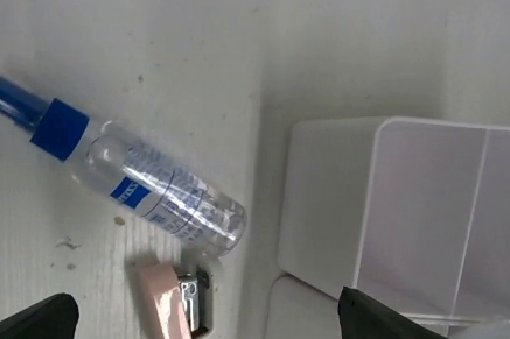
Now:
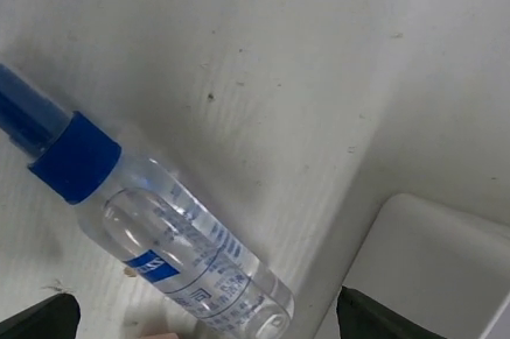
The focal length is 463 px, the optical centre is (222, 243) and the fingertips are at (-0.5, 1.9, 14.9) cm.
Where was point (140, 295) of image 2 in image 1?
[132, 239]
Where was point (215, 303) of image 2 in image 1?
[183, 211]
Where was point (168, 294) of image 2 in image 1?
[148, 215]
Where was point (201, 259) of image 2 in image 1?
[163, 179]
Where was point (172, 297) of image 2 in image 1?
[151, 218]
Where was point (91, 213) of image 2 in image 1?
[79, 164]
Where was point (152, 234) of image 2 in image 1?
[124, 167]
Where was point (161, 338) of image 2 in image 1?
[156, 266]
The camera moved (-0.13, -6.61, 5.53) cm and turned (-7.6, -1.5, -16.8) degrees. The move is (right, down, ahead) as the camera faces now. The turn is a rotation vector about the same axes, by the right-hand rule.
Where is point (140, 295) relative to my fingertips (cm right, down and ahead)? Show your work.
Same point in image 1: (132, 239)
Lens distortion: small
Corrected for the turn = (132, 239) rotated by (7.6, 1.5, 16.8) degrees = (157, 154)
Disparity in y = 154 − 295 = -141 px
Pixels from centre = 154 − 243 = -89 px
Depth = (focal length × move down − pixels from centre × move ahead) ÷ disparity = (463 × (-6.61) − (-89) × 5.53) ÷ (-141) = (-3060.43 − (-492.17)) ÷ (-141) = -2568.26 ÷ (-141) = 18.2 cm
Right of the camera = (x − centre x) × depth ÷ focal length = (140 − 222) × 18.2 ÷ 463 = -3.2 cm
Down from the camera = (y − centre y) × depth ÷ focal length = (295 − 243) × 18.2 ÷ 463 = 2.0 cm
Offset = (right, down, depth) − fingertips = (-3.2, 2.0, 18.2) − (-0.5, 1.9, 14.9) = (-2.7, 0.1, 3.3) cm
Between the fingers? no
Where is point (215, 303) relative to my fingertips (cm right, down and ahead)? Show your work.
Same point in image 1: (183, 211)
Lens distortion: small
Corrected for the turn = (183, 211) rotated by (7.6, 1.5, 16.8) degrees = (215, 141)
Disparity in y = 141 − 303 = -162 px
Pixels from centre = 141 − 243 = -102 px
Depth = (focal length × move down − pixels from centre × move ahead) ÷ disparity = (463 × (-6.61) − (-102) × 5.53) ÷ (-162) = (-3060.43 − (-564.06)) ÷ (-162) = -2496.37 ÷ (-162) = 15.4 cm
Right of the camera = (x − centre x) × depth ÷ focal length = (215 − 222) × 15.4 ÷ 463 = -0.2 cm
Down from the camera = (y − centre y) × depth ÷ focal length = (303 − 243) × 15.4 ÷ 463 = 2.0 cm
Offset = (right, down, depth) − fingertips = (-0.2, 2.0, 15.4) − (-0.5, 1.9, 14.9) = (0.3, 0.1, 0.5) cm
Between the fingers? yes
